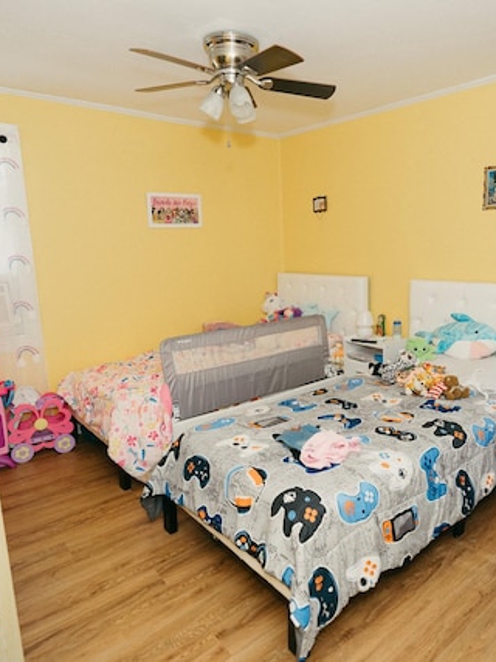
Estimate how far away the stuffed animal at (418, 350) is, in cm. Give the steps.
Opposite edges: (405, 348), (435, 348)
Physical size ≈ 21.6 cm
Size in the image = 435 - 405 = 30 px
Focal length ≈ 470 px
Depth = focal length · physical size / size in the image = 470 · 21.6 / 30 = 338.4 cm
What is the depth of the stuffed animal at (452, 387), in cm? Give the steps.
Opposite edges: (440, 391), (470, 391)
Physical size ≈ 18.0 cm
Size in the image = 470 - 440 = 30 px
Depth = focal length · physical size / size in the image = 470 · 18.0 / 30 = 282.0 cm
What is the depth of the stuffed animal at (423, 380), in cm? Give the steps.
Opposite edges: (399, 381), (445, 381)
Physical size ≈ 28.0 cm
Size in the image = 445 - 399 = 46 px
Depth = focal length · physical size / size in the image = 470 · 28.0 / 46 = 286.1 cm
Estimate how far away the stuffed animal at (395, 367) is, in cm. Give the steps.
Opposite edges: (373, 376), (414, 355)
Physical size ≈ 31.1 cm
Size in the image = √((414 - 373)² + (376 - 355)²) = 46 px
Depth = focal length · physical size / size in the image = 470 · 31.1 / 46 = 317.8 cm
